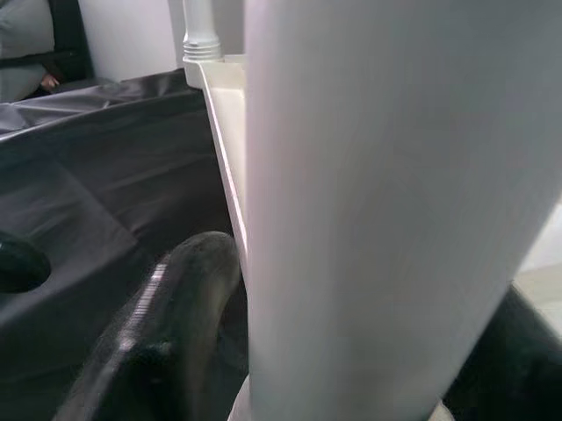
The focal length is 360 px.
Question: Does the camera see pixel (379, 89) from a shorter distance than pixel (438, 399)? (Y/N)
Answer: Y

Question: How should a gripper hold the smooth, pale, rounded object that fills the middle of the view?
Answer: Grip it evenly from opposite sides, firmly enough that its smooth surface doesn't slip.

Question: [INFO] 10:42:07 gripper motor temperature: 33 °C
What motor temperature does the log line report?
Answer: 33 °C

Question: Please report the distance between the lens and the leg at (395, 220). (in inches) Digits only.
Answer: 1.8

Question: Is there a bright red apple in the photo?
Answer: No

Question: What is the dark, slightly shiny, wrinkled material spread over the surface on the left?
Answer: A black sheet or cover

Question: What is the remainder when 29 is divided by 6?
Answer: 5

